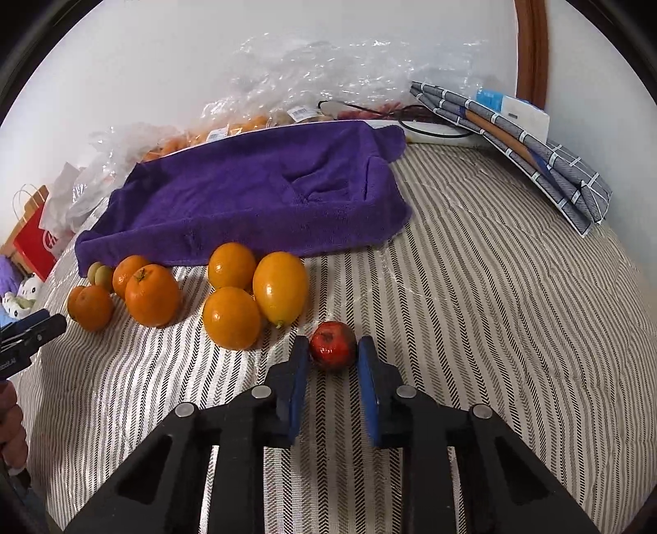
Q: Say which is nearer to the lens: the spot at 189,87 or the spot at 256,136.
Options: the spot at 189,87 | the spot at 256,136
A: the spot at 256,136
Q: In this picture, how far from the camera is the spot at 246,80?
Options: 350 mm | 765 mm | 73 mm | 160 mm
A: 350 mm
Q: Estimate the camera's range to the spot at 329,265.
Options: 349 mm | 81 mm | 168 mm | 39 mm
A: 168 mm
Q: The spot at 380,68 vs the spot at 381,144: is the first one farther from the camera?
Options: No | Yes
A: Yes
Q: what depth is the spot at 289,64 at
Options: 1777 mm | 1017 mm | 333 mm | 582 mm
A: 333 mm
